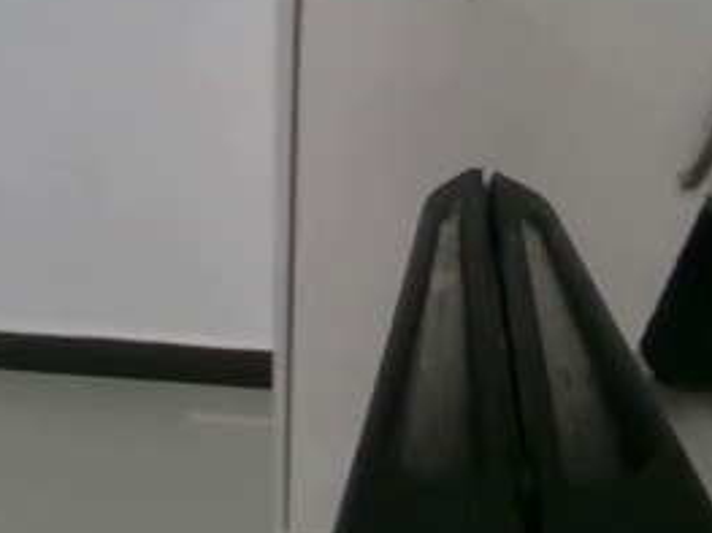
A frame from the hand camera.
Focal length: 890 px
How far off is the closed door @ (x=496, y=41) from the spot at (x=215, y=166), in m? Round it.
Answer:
0.34 metres.
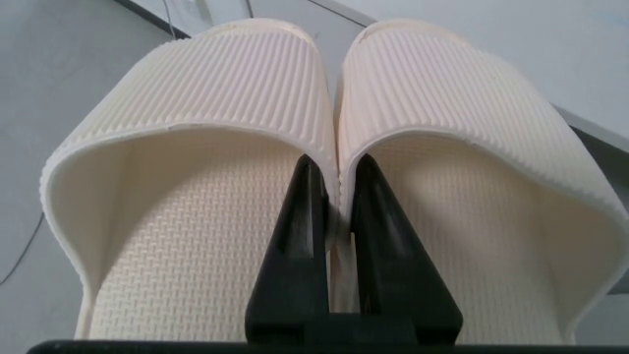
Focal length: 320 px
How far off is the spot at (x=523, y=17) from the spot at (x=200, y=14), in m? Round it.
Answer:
0.28 metres.
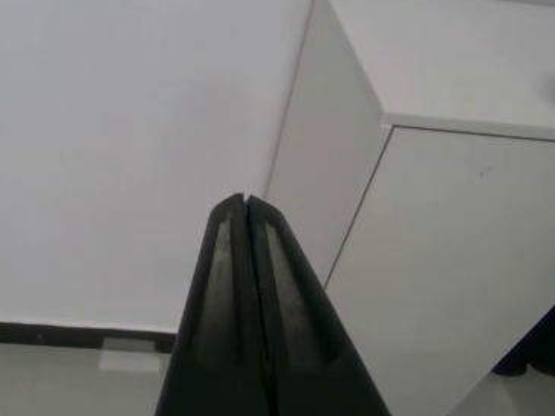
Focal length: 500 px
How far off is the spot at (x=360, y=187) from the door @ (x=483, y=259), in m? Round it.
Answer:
0.11 metres.
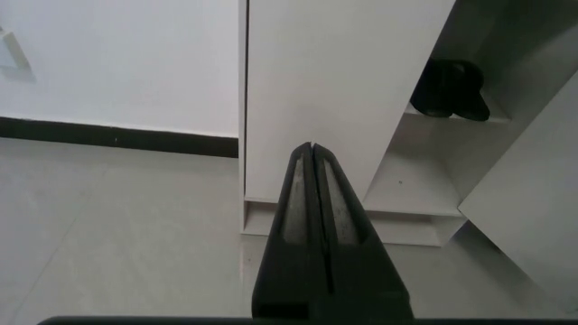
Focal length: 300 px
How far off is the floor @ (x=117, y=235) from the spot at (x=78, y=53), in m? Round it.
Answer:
0.30 metres.
